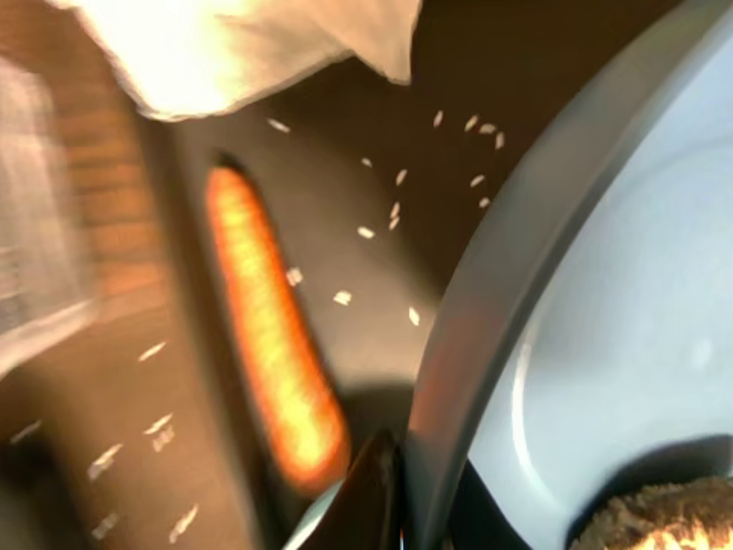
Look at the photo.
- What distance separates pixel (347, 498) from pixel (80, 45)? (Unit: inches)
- 8.4 in
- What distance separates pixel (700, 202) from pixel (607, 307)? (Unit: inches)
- 1.3 in
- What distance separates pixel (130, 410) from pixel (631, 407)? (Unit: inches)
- 8.0 in
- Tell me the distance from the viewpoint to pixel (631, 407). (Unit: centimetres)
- 12.4 cm, roughly.
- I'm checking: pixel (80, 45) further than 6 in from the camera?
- Yes
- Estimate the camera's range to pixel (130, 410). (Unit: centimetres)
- 22.7 cm.
